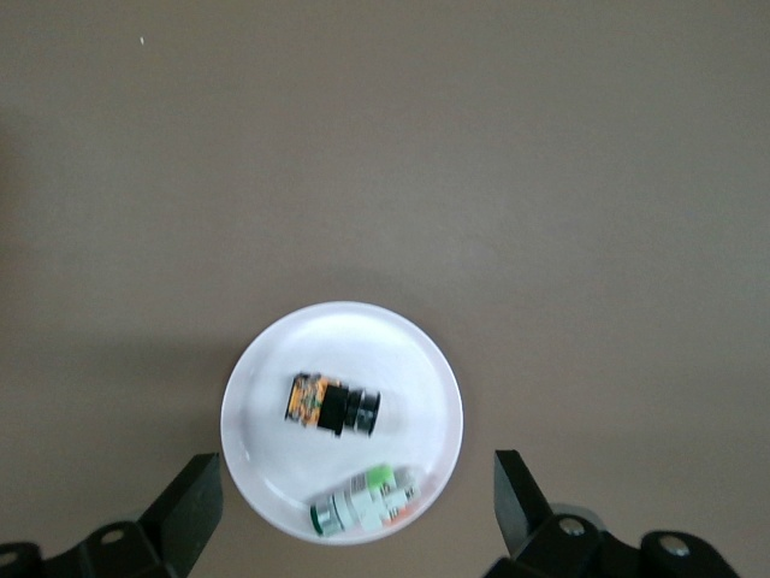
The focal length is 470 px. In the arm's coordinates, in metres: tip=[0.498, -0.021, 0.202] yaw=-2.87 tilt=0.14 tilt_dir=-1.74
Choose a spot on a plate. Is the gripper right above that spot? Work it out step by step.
Plate: pixel (259, 459)
Where the gripper would land: (357, 368)
Gap right in the image: about -0.076 m
Gap up in the image: about -0.069 m
Image right, in the arm's axes = (cos(yaw), sin(yaw)) = (cos(-2.87), sin(-2.87)) = (-0.963, -0.268)
Image up, in the arm's axes = (-sin(yaw), cos(yaw)) = (0.268, -0.963)
Move = gap right * image right + gap up * image up = -0.076 * (-0.963, -0.268) + (-0.069) * (0.268, -0.963) = (0.055, 0.087) m
Goal = tip + move = (0.498, -0.021) + (0.055, 0.087) = (0.553, 0.066) m
Length of the move = sqrt(0.055^2 + 0.087^2) = 0.103 m
Lined up (within 0.02 m)? 0.103 >= 0.02, so no
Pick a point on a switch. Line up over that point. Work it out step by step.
Switch: pixel (331, 406)
Where the gripper would land: (357, 368)
Gap right in the image: about -0.019 m
Gap up in the image: about -0.022 m
Image right, in the arm's axes = (cos(yaw), sin(yaw)) = (cos(-2.87), sin(-2.87)) = (-0.963, -0.268)
Image up, in the arm's axes = (-sin(yaw), cos(yaw)) = (0.268, -0.963)
Move = gap right * image right + gap up * image up = -0.019 * (-0.963, -0.268) + (-0.022) * (0.268, -0.963) = (0.012, 0.026) m
Goal = tip + move = (0.498, -0.021) + (0.012, 0.026) = (0.510, 0.005) m
Length of the move = sqrt(0.012^2 + 0.026^2) = 0.029 m
Already lined up (within 0.02 m)? 0.029 >= 0.02, so no
